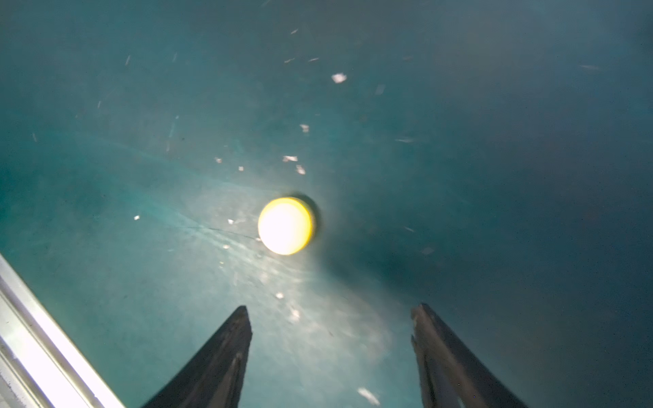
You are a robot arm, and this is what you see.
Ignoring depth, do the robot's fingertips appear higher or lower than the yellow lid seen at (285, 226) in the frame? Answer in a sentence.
In the frame, the robot's fingertips appear lower than the yellow lid seen at (285, 226).
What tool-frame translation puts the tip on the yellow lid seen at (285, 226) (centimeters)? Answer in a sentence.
From the current fingertip position, the yellow lid seen at (285, 226) is reached by moving 2.6 cm to the left, 0.7 cm up and 5.4 cm forward.
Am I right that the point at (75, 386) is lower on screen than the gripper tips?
Yes.
